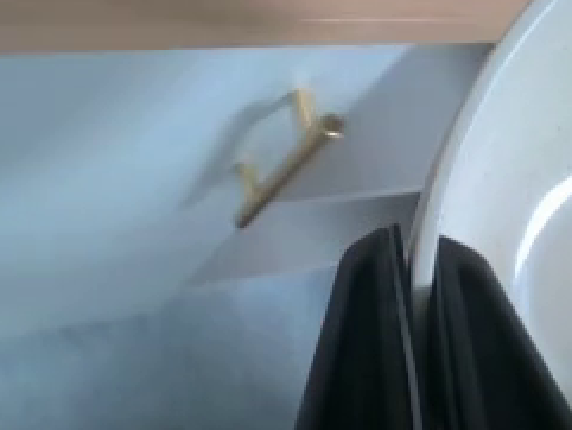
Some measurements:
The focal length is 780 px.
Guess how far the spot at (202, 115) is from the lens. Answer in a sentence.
The camera sees the spot at (202, 115) at a depth of 30.5 centimeters.
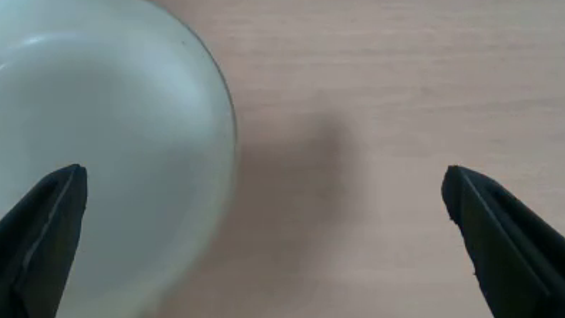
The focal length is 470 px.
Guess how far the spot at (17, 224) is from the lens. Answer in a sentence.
The camera sees the spot at (17, 224) at a depth of 8.5 centimeters.
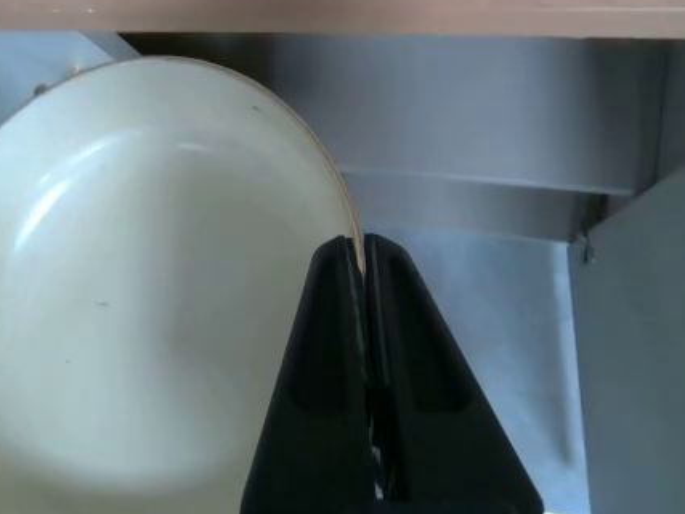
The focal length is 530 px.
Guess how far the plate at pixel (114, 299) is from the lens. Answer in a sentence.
The camera sees the plate at pixel (114, 299) at a depth of 15.0 centimeters.
